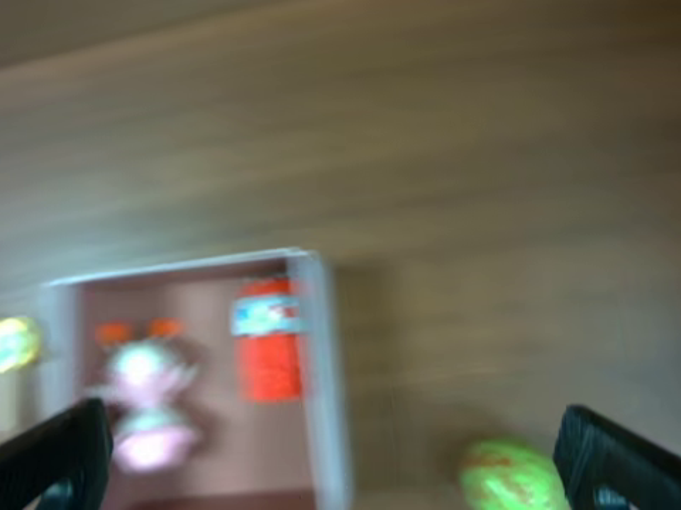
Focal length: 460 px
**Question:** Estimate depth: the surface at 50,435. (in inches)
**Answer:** It's 3.0 inches away.

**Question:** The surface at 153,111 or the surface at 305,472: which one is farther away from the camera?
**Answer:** Farther: the surface at 153,111

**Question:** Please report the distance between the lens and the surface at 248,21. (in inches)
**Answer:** The camera is 18.0 inches from the surface at 248,21.

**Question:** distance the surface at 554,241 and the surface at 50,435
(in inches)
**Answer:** Somewhere around 15.7 inches.

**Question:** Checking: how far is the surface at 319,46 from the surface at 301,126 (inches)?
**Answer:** Around 3.3 inches, point to point.

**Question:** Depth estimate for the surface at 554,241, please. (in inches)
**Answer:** That's 15.6 inches.

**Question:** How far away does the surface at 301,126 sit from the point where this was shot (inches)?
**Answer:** Roughly 17.1 inches.

